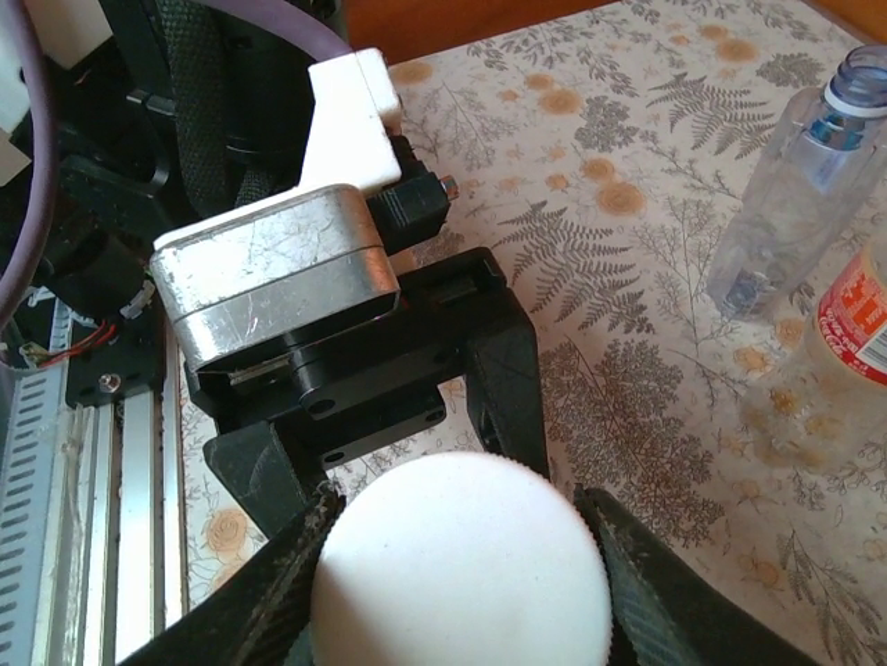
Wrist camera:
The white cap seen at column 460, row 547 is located 2.4 cm from the end effector's fingertips.
